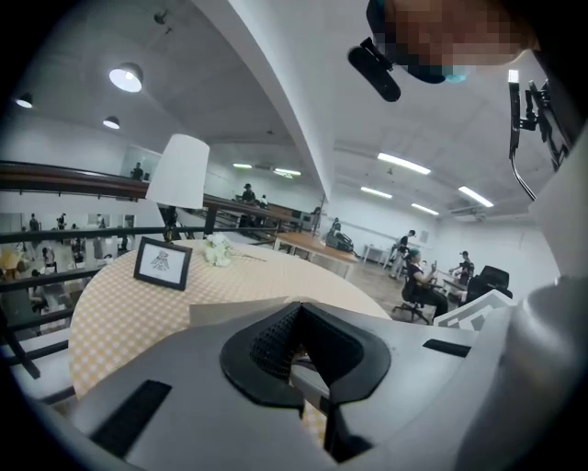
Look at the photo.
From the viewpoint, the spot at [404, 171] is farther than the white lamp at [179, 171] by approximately 3.17 meters.
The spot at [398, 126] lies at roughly 2.13 meters from the camera.
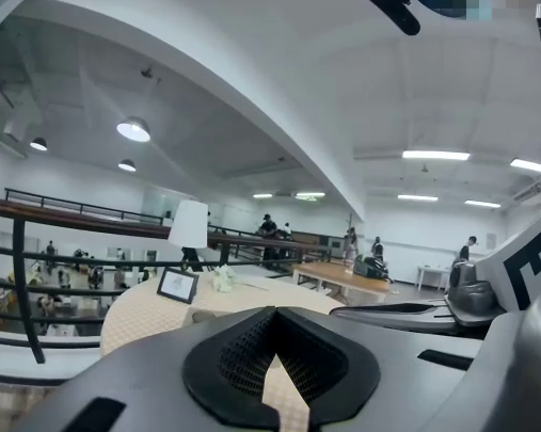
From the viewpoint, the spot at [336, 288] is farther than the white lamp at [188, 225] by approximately 2.32 meters.
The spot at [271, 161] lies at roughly 4.43 meters from the camera.
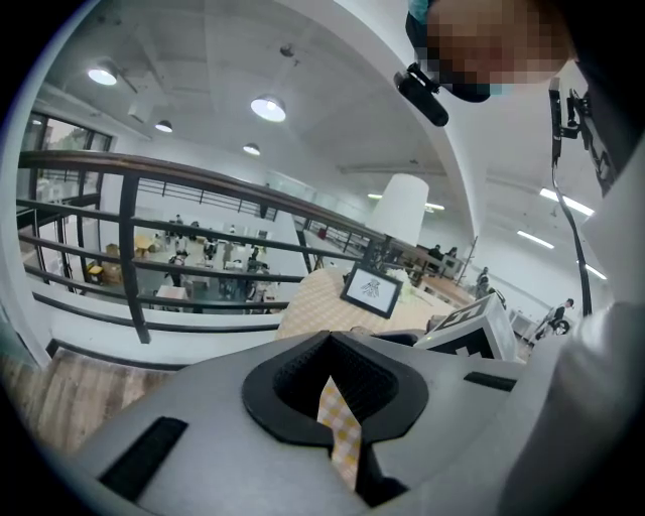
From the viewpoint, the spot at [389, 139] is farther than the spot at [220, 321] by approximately 1.96 meters.
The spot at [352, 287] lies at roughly 0.40 meters from the camera.
